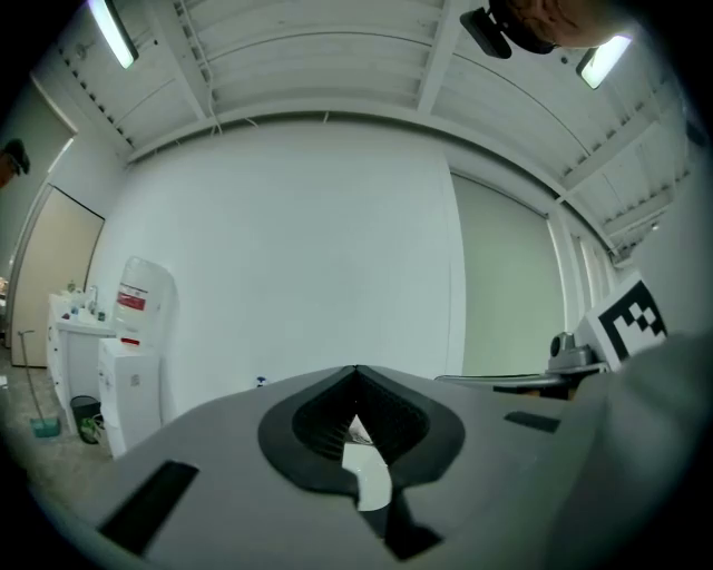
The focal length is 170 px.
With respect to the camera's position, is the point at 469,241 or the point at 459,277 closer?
the point at 459,277

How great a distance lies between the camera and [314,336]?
26.69 inches

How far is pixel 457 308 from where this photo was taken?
0.738 m

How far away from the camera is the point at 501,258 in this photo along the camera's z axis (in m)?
1.043

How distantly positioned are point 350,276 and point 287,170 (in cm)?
79.9

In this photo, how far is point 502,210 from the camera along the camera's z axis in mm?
1166

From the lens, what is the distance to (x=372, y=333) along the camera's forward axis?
2.280ft

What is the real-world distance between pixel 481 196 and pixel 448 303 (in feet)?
3.855

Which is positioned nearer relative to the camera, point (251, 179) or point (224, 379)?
point (224, 379)

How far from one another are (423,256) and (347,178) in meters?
0.627

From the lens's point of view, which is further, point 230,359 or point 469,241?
point 469,241

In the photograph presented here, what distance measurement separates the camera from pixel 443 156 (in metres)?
1.024

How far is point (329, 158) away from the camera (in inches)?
36.63

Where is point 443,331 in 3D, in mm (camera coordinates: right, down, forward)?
(409, 218, 712)

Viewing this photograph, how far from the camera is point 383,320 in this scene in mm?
710

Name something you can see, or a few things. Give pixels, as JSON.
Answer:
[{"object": "water dispenser", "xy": [139, 323]}]

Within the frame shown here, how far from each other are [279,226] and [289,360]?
644 millimetres

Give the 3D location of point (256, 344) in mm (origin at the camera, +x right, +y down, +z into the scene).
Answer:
(-432, 265, 652)
